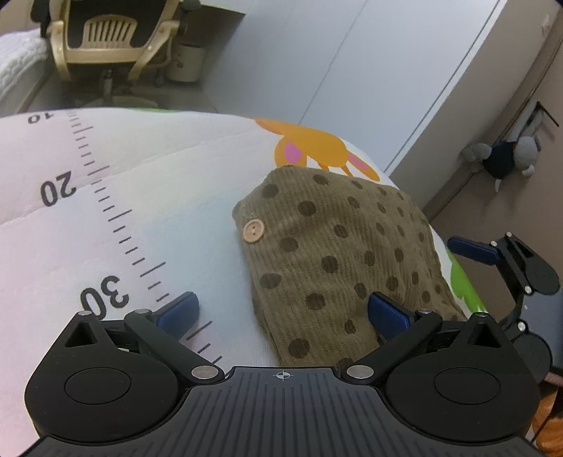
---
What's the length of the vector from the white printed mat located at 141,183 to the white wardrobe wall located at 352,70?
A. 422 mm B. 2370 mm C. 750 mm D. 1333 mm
C
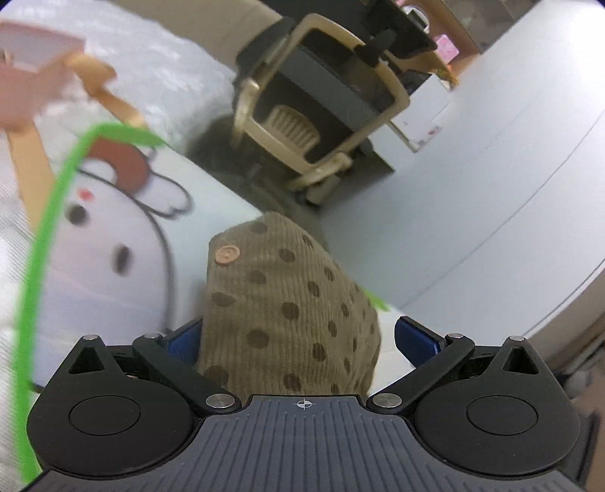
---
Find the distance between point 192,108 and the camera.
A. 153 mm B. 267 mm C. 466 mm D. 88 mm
C
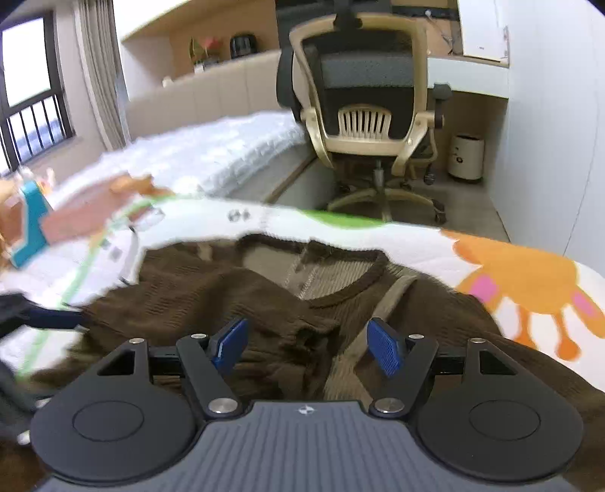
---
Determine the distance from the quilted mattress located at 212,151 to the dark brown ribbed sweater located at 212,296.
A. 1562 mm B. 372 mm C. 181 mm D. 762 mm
D
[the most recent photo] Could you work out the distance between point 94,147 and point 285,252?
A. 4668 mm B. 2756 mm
B
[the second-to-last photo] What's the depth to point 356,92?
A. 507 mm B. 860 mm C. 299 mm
B
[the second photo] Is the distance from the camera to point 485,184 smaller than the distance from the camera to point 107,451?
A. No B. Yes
A
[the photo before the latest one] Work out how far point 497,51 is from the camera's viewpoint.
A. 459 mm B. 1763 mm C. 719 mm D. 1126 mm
D
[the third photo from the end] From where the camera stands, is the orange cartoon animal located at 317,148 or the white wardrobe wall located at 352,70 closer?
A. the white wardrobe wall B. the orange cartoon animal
B
